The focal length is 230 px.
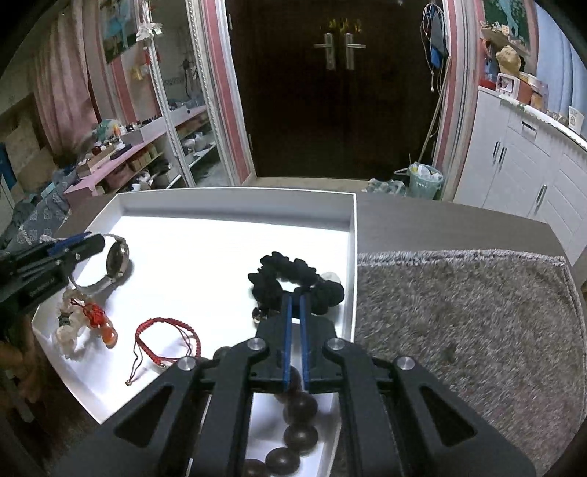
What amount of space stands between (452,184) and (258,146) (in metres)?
1.48

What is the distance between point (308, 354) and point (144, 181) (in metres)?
1.62

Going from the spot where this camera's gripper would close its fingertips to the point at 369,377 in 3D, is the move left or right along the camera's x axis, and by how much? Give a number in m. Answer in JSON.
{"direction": "right", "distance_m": 0.023}

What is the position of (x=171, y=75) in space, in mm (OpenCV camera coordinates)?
(-893, -1211, 1128)

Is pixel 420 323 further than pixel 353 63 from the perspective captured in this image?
No

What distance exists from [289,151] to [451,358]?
1.74 meters

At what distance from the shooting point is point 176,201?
246 mm

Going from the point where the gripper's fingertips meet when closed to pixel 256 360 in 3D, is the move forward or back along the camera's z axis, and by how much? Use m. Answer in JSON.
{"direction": "back", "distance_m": 0.057}

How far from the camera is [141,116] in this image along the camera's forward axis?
1.24 metres

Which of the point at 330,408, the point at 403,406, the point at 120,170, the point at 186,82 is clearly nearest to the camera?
the point at 403,406

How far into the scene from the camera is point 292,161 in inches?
67.93

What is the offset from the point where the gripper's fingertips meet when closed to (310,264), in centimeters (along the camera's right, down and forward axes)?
(1.3, -1.7, 6.0)

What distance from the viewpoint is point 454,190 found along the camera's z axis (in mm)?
1232

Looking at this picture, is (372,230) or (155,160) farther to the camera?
(155,160)

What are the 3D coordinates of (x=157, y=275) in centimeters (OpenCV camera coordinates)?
(-13.5, 3.4, 19.2)

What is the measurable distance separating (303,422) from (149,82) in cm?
182.3

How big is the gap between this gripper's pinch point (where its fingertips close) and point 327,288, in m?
0.03

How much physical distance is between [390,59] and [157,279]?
163.1cm

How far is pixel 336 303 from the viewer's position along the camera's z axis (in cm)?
14.9

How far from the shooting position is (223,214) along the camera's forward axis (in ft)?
0.79

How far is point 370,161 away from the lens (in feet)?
5.19

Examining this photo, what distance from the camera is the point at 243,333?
0.15 metres

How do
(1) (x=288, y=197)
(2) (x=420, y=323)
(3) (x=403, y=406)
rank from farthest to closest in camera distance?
(1) (x=288, y=197) > (2) (x=420, y=323) > (3) (x=403, y=406)

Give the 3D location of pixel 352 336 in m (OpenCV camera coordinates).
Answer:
(0.031, 0.051, 0.110)

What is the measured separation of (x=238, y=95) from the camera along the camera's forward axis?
135.3 cm

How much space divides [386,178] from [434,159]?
1.424ft

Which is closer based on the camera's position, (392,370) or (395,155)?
(392,370)
